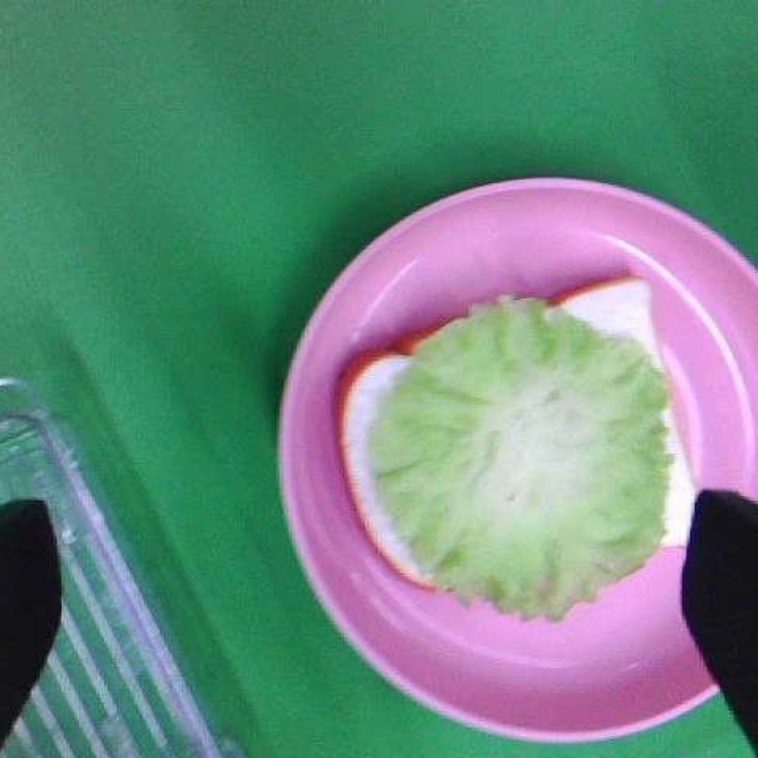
> whats the distance to the round pink plate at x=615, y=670 from the gripper fingers
(Unit: cm) Digits only.
22.9
